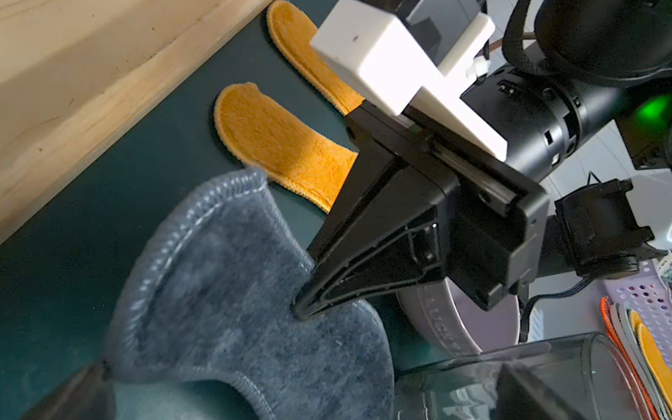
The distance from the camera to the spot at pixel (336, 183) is 32.5 cm.
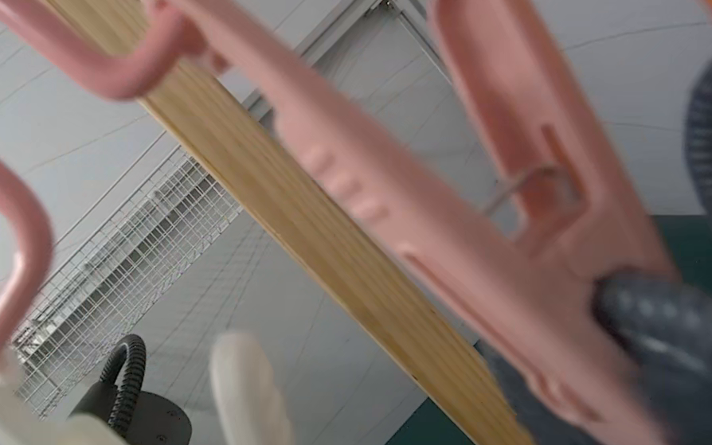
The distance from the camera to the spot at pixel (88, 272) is 60.6 cm.
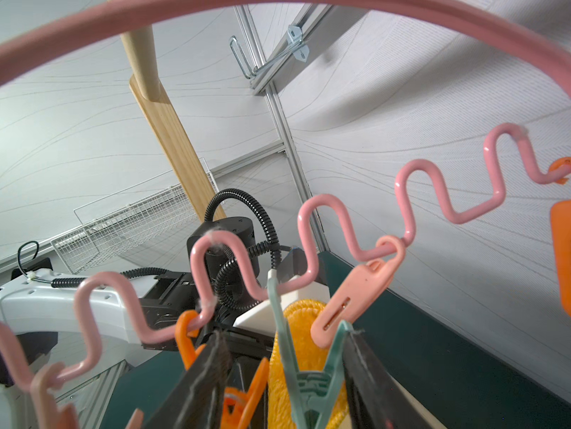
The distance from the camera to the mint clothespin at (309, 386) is 10.4 cm.
